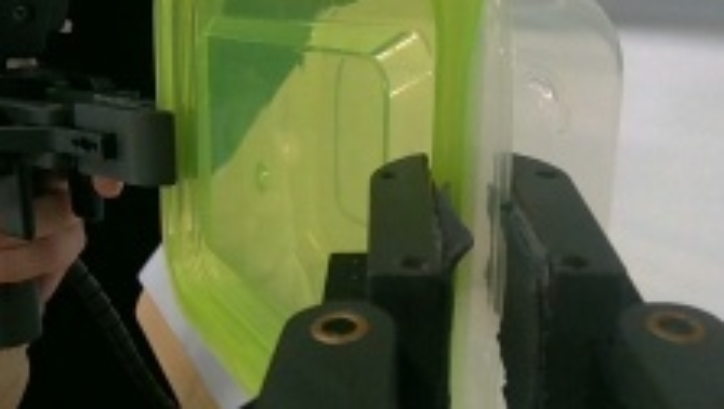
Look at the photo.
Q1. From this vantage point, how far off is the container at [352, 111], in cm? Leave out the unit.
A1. 17.6

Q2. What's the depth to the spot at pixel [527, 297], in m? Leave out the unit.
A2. 0.080

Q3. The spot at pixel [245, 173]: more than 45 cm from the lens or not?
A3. No.

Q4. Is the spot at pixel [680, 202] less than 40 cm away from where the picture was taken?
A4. Yes.

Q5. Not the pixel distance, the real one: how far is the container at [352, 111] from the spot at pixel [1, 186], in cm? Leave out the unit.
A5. 15.3

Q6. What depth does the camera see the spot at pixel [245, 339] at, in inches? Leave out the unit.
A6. 8.3

